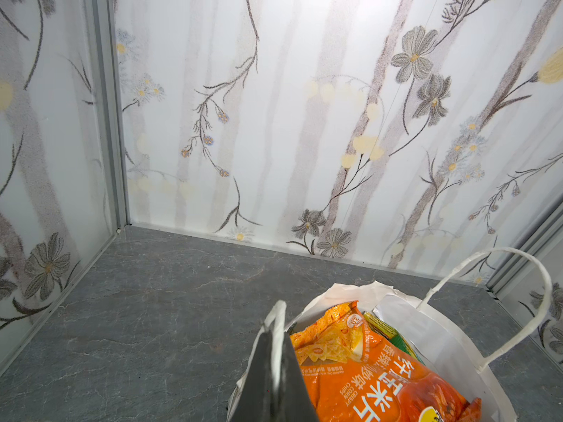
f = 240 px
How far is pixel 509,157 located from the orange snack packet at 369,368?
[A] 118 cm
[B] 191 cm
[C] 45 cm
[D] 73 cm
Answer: [D] 73 cm
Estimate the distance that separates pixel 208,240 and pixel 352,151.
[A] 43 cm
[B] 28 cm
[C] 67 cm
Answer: [A] 43 cm
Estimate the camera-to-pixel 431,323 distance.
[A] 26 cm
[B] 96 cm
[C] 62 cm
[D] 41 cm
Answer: [A] 26 cm
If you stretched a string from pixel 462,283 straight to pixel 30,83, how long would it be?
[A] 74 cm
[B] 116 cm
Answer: [B] 116 cm
